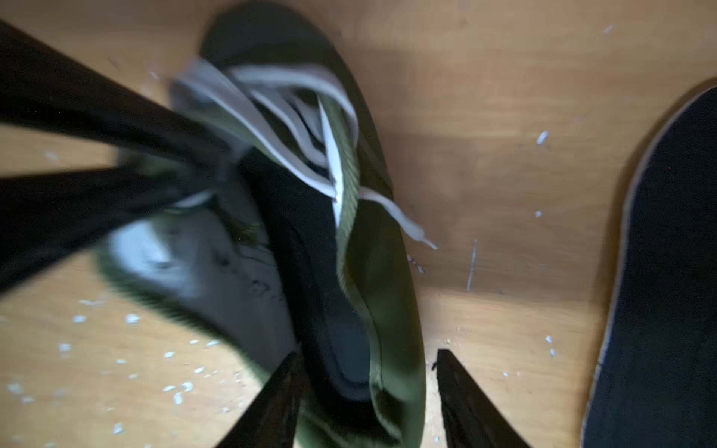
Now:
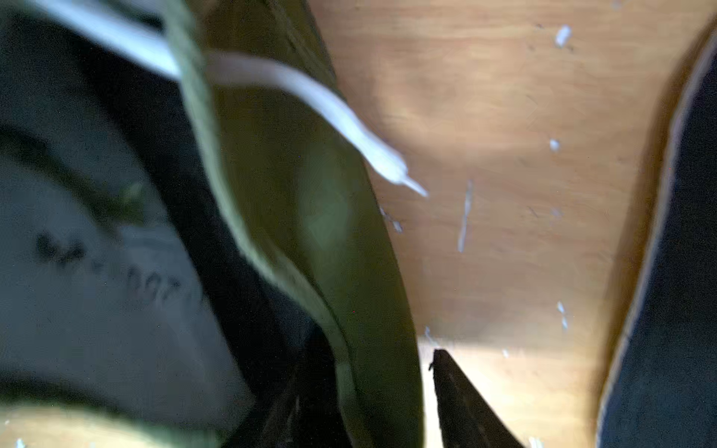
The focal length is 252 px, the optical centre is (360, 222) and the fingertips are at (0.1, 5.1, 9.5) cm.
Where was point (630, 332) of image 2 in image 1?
[603, 361]
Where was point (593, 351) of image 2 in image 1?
[575, 376]
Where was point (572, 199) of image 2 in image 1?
[553, 255]
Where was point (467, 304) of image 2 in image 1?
[473, 332]
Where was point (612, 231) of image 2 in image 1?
[586, 280]
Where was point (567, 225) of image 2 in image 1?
[550, 273]
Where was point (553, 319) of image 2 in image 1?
[543, 349]
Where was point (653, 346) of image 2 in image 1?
[622, 374]
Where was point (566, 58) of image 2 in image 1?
[545, 153]
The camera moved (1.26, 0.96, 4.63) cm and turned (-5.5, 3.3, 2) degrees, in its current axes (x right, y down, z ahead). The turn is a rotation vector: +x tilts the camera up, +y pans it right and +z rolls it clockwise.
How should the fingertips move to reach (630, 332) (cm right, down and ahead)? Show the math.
Match in image 1: (603, 361)
Lens distortion: small
Without the rotation = (603, 361) rotated by (5.5, -3.3, -2) degrees = (571, 318)
Parallax in x = 571 - 630 = -59 px
Pixels from centre = 571 - 360 = 211 px
Depth = (focal length * move right - pixels from centre * move ahead) / parallax = (252 * 1.26 - 211 * 4.63) / (-59) = (317.52 - 976.93) / (-59) = -659.41 / (-59) = 11.2 cm
Right of the camera ~ 12.1 cm
Down from the camera ~ 4.6 cm
From the fingertips = (right, down, depth) - fingertips = (12.1, 4.6, 11.2) - (0.1, 5.1, 9.5) = (12.0, -0.5, 1.7) cm
Would closing now pinch that exact spot? no
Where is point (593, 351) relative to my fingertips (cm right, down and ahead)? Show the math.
Match in image 1: (575, 376)
Lens distortion: small
Without the rotation = (575, 376) rotated by (5.5, -3.3, -2) degrees = (546, 332)
Parallax in x = 546 - 593 = -47 px
Pixels from centre = 546 - 360 = 186 px
Depth = (focal length * move right - pixels from centre * move ahead) / parallax = (252 * 1.26 - 186 * 4.63) / (-47) = (317.52 - 861.18) / (-47) = -543.66 / (-47) = 11.6 cm
Right of the camera ~ 10.8 cm
Down from the camera ~ 5.6 cm
From the fingertips = (right, down, depth) - fingertips = (10.8, 5.6, 11.6) - (0.1, 5.1, 9.5) = (10.7, 0.5, 2.1) cm
Would closing now pinch that exact spot? no
